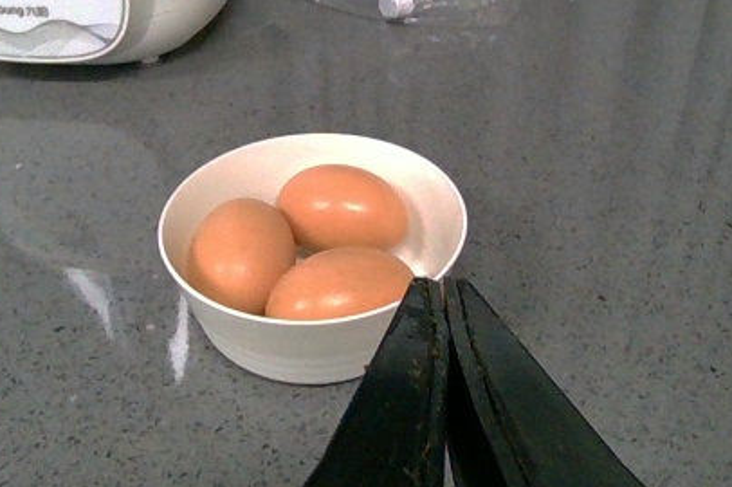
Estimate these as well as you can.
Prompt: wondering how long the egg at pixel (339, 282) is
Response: My estimate is 5.1 cm.

